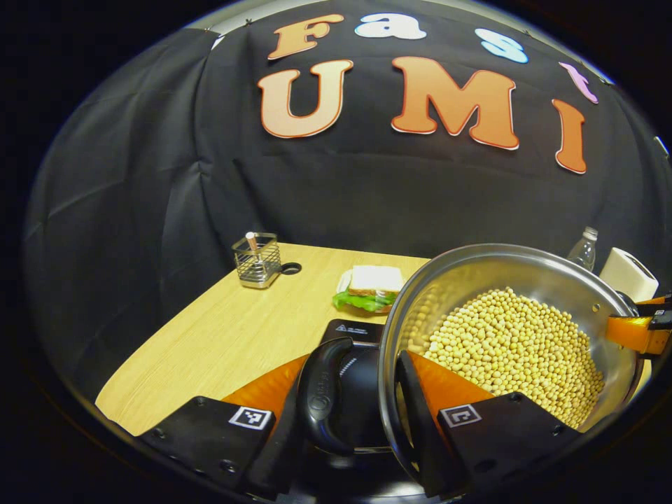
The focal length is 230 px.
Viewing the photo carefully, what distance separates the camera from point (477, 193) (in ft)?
1.486

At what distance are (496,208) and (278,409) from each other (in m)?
0.604

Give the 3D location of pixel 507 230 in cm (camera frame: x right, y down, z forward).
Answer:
(44.6, -6.6, 46.0)

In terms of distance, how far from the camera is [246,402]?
7.0 centimetres

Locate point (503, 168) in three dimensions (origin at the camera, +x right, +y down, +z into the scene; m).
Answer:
(0.397, -0.233, 0.390)

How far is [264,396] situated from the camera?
0.078 meters

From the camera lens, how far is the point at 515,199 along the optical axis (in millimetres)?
412

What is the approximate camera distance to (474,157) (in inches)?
16.20

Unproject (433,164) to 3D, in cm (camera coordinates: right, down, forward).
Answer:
(22.7, -23.6, 45.6)

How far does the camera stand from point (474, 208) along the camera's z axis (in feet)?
1.555

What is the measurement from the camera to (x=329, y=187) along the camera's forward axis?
1.782ft

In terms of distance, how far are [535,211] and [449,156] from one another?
0.928 ft

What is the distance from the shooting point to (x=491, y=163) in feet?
1.309

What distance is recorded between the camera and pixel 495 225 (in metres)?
0.468

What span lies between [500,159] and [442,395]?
56.6cm
